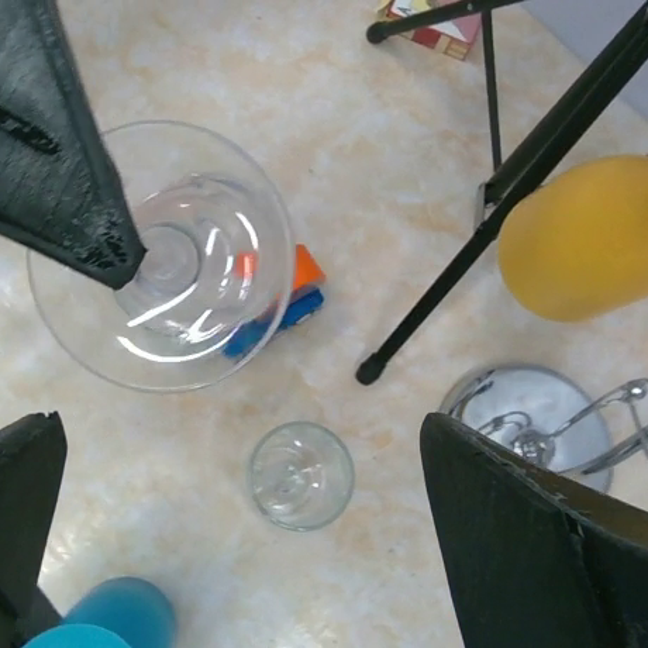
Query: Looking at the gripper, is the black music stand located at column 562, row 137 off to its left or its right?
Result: Right
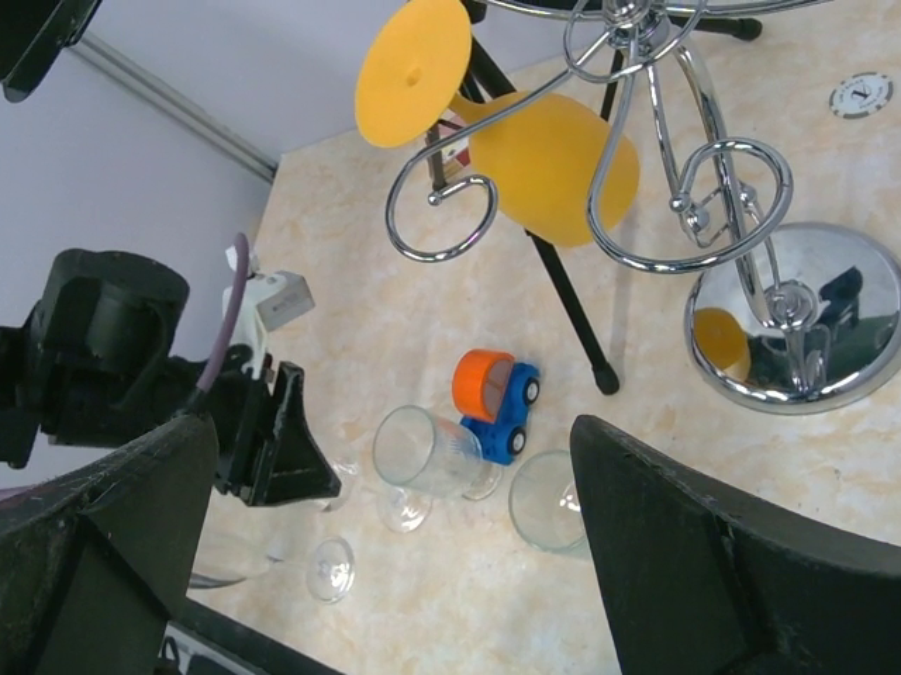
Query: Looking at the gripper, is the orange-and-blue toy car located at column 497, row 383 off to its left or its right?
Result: Right
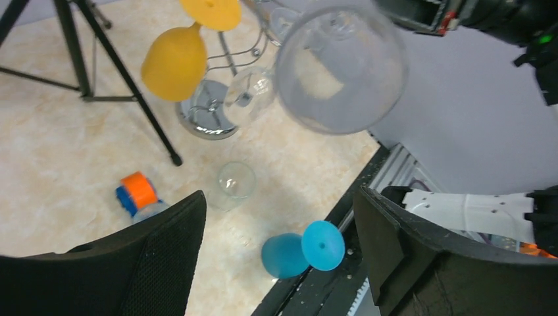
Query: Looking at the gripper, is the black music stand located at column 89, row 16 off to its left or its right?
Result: Left
